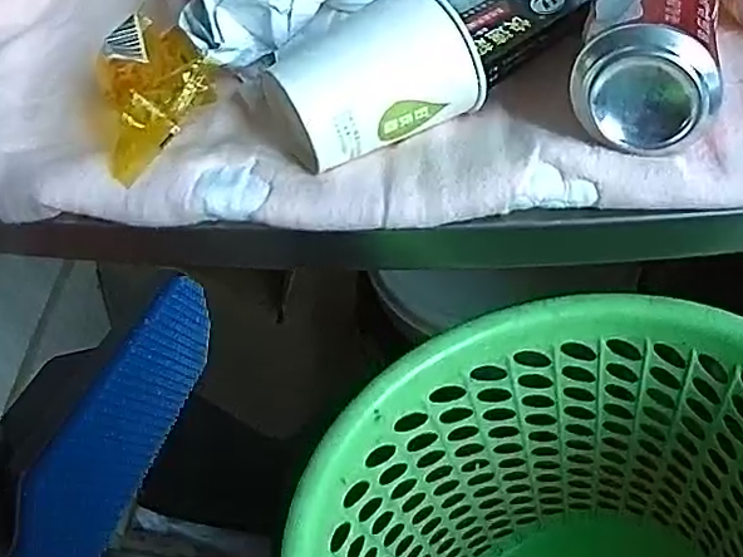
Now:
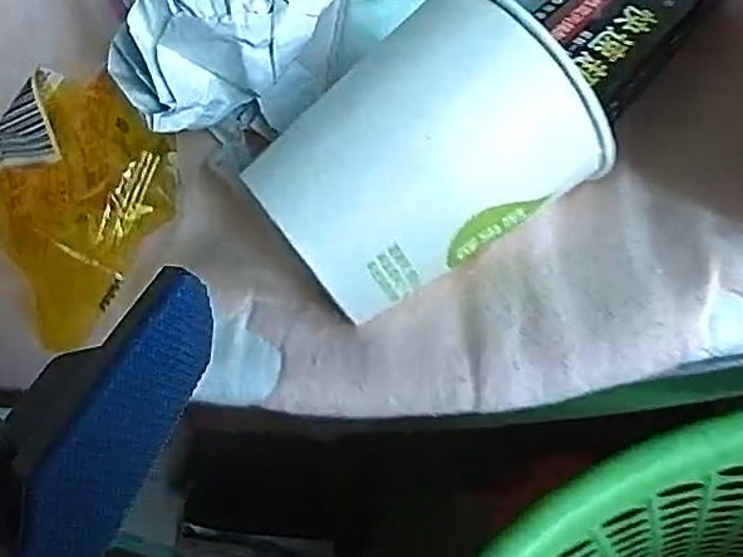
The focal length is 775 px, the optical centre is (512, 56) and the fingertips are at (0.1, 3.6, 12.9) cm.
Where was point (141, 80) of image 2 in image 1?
[202, 31]
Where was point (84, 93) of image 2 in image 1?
[164, 34]
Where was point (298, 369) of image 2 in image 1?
[278, 194]
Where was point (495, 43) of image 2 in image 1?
[419, 7]
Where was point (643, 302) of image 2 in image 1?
[491, 163]
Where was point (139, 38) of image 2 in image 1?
[207, 1]
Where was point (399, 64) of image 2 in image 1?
[364, 16]
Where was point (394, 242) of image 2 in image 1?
[348, 109]
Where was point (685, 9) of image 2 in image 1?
[552, 21]
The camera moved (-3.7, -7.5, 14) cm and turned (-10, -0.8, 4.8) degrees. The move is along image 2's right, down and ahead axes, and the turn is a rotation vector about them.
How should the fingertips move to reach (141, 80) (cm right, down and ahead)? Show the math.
Same point in image 1: (202, 31)
Lens distortion: significant, but it mostly cancels in the depth
With the camera's turn undone = (202, 31) rotated by (10, 0.8, -4.8) degrees = (202, -80)
Parallax in y = -80 - 80 = -160 px
Pixels from centre = -80 - 56 = -136 px
Depth = (focal length * move down - pixels from centre * move ahead) / parallax = (775 * (-7.5) - (-136) * 14) / (-160) = (-5812.5 - (-1904)) / (-160) = -3908.5 / (-160) = 24.4 cm
Right of the camera ≈ -12.7 cm
Down from the camera ≈ 0.8 cm
Offset = (right, down, depth) - fingertips = (-12.7, 0.8, 24.4) - (0.1, 3.6, 12.9) = (-12.8, -2.8, 11.5) cm
Would closing now pinch that exact spot? no
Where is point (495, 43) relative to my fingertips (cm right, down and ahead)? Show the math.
Same point in image 1: (419, 7)
Lens distortion: small
With the camera's turn undone = (419, 7) rotated by (10, 0.8, -4.8) degrees = (418, -124)
Parallax in y = -124 - 43 = -167 px
Pixels from centre = -124 - 56 = -180 px
Depth = (focal length * move down - pixels from centre * move ahead) / parallax = (775 * (-7.5) - (-180) * 14) / (-167) = (-5812.5 - (-2520)) / (-167) = -3292.5 / (-167) = 19.7 cm
Right of the camera = (x - centre x) * depth / focal length = (495 - 512) * 19.7 / 775 = -0.4 cm
Down from the camera = (y - centre y) * depth / focal length = (43 - 56) * 19.7 / 775 = -0.3 cm
Offset = (right, down, depth) - fingertips = (-0.4, -0.3, 19.7) - (0.1, 3.6, 12.9) = (-0.5, -3.9, 6.8) cm
Would closing now pinch that exact spot? no
